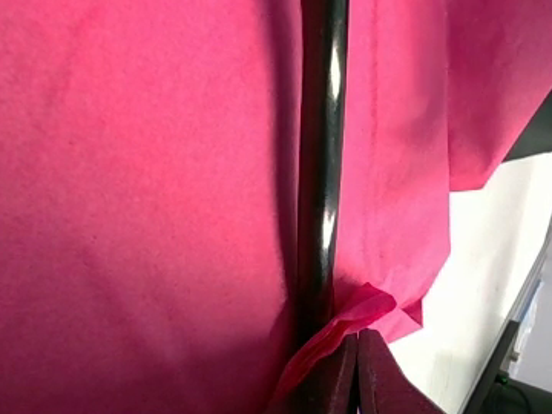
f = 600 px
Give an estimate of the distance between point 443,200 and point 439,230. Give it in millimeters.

It comes to 11 mm.

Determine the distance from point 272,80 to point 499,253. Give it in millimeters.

Estimated: 315 mm.

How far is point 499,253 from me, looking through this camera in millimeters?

About 378 mm from the camera.

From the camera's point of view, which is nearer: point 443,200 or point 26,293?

The nearer one is point 26,293.

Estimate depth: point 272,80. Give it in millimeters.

I'd say 103 mm.

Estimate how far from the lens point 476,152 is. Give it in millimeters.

Close to 178 mm.

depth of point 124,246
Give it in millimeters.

Somewhere near 84 mm.

